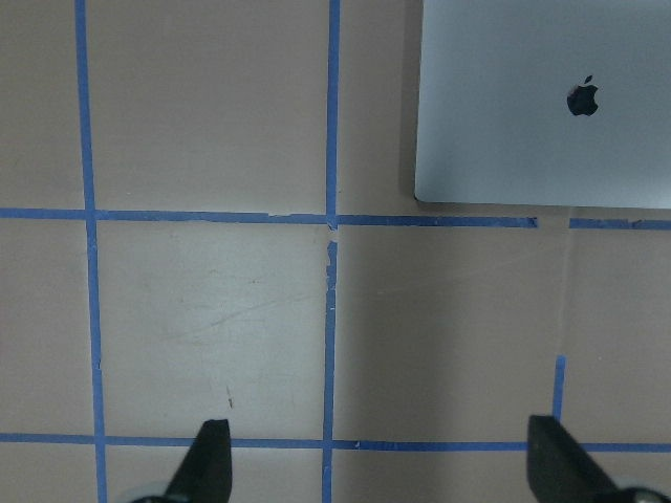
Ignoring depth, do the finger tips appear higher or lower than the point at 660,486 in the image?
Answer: Higher.
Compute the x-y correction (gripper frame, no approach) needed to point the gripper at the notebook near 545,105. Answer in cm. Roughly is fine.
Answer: 18 centimetres to the right, 16 centimetres up.
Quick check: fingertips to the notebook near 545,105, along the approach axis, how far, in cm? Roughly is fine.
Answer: 33 centimetres.
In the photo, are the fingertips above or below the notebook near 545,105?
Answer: Below.
